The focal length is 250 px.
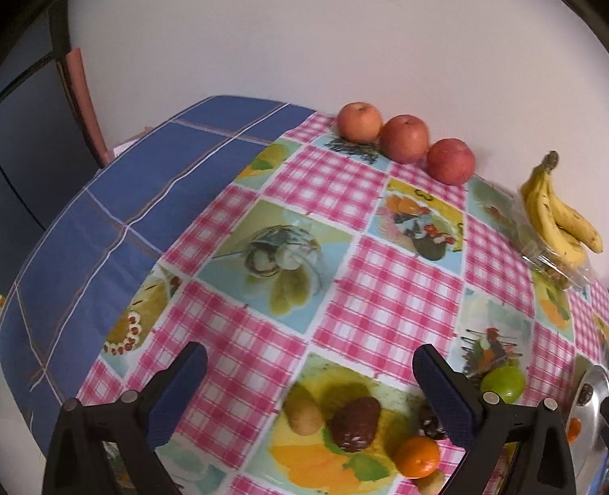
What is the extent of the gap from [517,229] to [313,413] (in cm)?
35.0

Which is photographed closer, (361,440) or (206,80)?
(361,440)

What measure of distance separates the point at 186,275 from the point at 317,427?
0.590 feet

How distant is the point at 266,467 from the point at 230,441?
35 mm

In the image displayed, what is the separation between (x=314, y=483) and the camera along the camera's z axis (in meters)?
0.124

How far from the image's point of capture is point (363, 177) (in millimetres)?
312

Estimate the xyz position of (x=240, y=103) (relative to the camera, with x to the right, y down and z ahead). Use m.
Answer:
(-0.138, -0.316, 0.461)

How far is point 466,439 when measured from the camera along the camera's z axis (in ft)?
0.164

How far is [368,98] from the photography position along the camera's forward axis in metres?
0.383

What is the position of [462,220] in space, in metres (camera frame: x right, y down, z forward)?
(0.213, -0.041, 0.285)

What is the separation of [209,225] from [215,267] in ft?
0.187

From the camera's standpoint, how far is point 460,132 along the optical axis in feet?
1.106

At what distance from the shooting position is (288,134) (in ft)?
1.207

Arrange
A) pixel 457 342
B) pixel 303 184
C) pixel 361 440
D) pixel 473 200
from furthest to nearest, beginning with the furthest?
pixel 473 200 > pixel 303 184 > pixel 457 342 > pixel 361 440

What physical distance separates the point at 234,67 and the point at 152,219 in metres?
0.411

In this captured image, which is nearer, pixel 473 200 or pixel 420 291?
pixel 420 291

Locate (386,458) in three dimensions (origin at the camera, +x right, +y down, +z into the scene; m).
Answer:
(0.066, 0.166, 0.136)

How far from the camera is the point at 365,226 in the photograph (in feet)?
0.864

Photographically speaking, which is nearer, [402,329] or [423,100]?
[402,329]

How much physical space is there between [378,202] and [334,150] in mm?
119

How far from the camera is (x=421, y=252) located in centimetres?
24.7

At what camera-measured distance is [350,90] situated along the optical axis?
0.387m

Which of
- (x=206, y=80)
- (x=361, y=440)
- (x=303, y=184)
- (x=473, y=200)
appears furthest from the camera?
(x=206, y=80)
